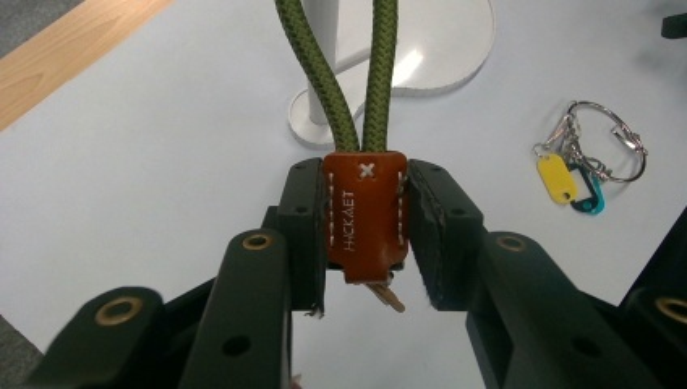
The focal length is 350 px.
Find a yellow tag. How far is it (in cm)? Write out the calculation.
Location: (556, 177)
Opposite edges: (546, 156), (569, 202)
Size in pixels = sqrt((569 - 546)^2 + (202 - 156)^2) = 51 px
Physical size ≈ 4.9 cm
Distance = focal length * physical size / size in pixels = 350 * 4.9 / 51 = 33.6 cm
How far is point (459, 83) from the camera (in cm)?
34.0
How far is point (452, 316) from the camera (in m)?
0.297
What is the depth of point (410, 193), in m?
0.094
